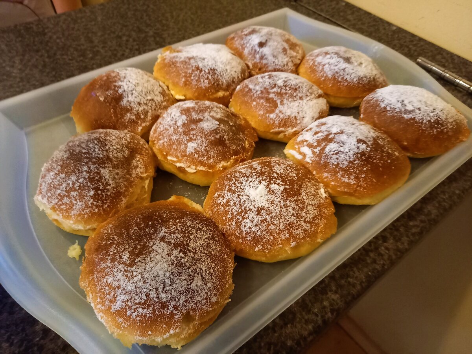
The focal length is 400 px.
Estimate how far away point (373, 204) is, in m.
0.312
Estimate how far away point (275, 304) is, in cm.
26.0
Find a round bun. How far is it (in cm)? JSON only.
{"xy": [158, 273], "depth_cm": 24.9}
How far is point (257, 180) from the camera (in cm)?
29.8
